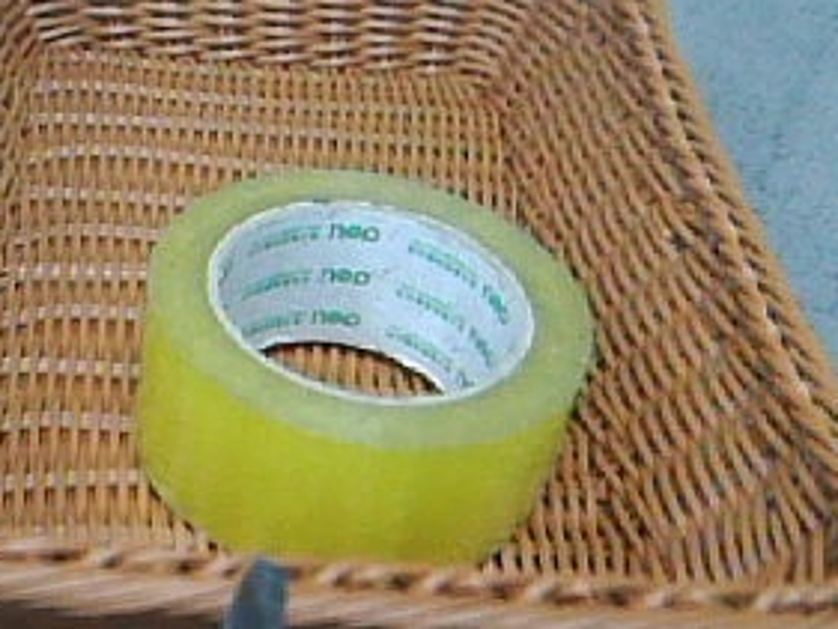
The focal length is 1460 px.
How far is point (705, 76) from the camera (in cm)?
60.2
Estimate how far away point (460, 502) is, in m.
0.333
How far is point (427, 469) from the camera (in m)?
0.324
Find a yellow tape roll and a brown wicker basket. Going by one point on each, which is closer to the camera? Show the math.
Yellow tape roll: pixel (287, 463), depth ≈ 32.8 cm
Brown wicker basket: pixel (129, 37), depth ≈ 54.0 cm
Comparison: 32.8 < 54.0
Closer to the camera: yellow tape roll
